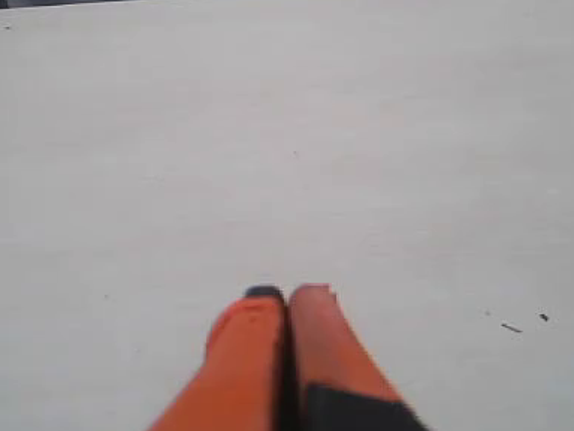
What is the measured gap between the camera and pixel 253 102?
530 mm

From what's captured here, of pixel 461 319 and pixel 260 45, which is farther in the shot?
pixel 260 45

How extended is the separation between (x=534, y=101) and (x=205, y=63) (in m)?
0.251

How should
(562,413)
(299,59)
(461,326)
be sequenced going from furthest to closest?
1. (299,59)
2. (461,326)
3. (562,413)

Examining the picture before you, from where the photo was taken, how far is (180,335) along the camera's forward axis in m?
0.360

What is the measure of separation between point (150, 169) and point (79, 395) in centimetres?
17.0

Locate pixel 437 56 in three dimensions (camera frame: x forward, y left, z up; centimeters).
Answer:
(57.2, -11.8, 12.5)

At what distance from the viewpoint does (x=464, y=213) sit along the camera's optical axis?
0.421 meters

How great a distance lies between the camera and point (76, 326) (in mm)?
368

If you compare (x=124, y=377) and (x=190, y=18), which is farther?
(x=190, y=18)

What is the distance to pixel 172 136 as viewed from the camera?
497mm

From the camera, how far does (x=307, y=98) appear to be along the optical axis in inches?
20.89

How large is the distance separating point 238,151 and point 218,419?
0.406m

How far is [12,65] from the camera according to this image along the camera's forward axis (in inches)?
23.25

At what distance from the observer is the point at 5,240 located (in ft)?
1.383

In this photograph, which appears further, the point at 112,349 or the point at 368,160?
the point at 368,160

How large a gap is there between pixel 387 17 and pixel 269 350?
576 millimetres

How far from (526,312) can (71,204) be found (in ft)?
0.864

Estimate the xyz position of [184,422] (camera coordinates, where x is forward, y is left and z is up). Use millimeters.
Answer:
(80, 11, -21)

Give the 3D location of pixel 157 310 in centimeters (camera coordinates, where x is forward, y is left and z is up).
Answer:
(37.3, 6.4, -4.7)

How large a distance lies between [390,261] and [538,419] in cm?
10.9

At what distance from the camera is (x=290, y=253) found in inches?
15.82

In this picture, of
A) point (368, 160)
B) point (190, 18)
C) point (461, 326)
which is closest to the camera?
point (461, 326)
